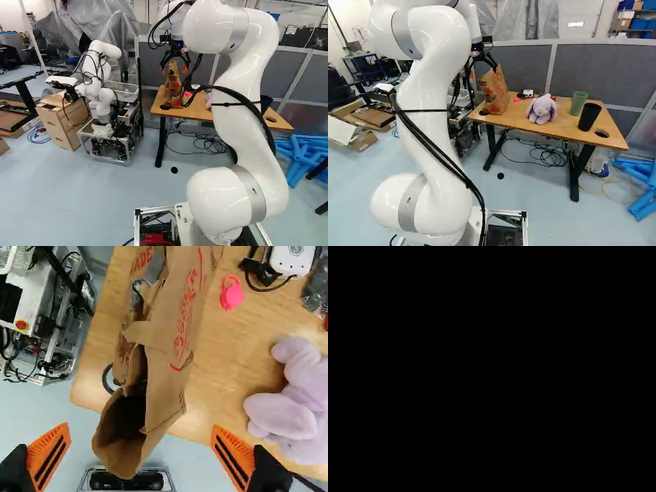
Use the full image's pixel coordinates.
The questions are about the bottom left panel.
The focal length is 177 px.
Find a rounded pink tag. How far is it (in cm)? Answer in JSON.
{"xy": [231, 292], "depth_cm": 43.0}
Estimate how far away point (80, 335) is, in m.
1.07
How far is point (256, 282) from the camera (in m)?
0.45
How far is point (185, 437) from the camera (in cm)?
50.5
